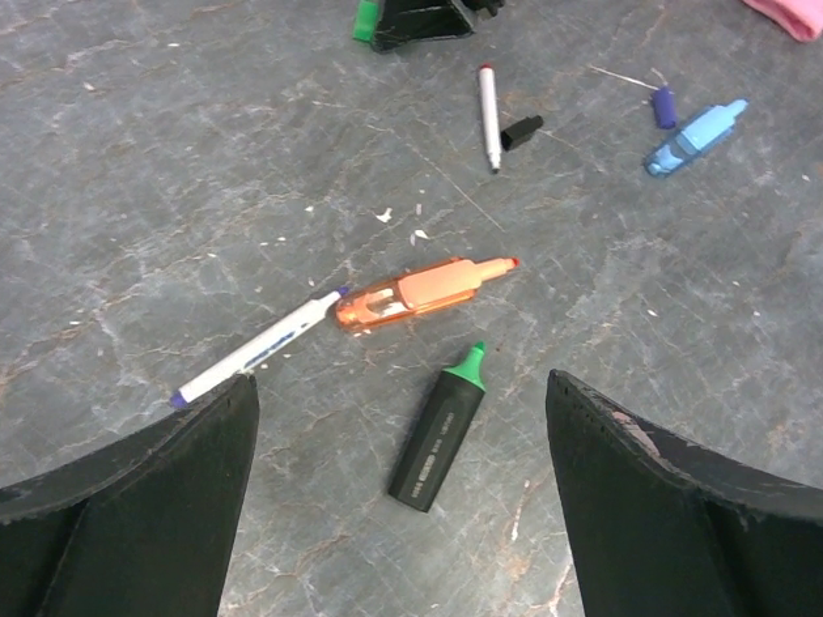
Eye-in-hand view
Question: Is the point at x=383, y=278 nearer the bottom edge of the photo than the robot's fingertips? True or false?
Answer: False.

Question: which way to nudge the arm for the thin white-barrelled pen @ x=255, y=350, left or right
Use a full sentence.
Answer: The thin white-barrelled pen @ x=255, y=350 is positioned to the gripper's left.

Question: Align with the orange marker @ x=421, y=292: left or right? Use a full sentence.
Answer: To line up with the orange marker @ x=421, y=292, the gripper must shift right.

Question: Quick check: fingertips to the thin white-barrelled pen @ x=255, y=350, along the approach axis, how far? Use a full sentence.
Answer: In the pointing direction, the distance still to close between the jaws and the thin white-barrelled pen @ x=255, y=350 is 0.098 m.

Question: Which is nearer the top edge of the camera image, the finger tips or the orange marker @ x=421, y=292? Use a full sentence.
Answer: The orange marker @ x=421, y=292 is nearer the top of the camera image than the finger tips.

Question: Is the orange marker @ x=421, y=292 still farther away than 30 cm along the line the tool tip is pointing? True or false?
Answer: False

